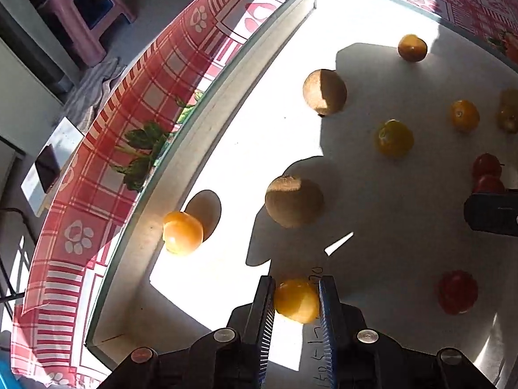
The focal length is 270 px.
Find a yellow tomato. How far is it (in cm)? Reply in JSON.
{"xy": [296, 299], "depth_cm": 11.4}
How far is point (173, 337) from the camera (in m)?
0.122
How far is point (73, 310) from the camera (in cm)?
10.5
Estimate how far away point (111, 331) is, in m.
0.107
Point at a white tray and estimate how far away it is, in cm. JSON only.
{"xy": [265, 105], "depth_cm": 15.7}
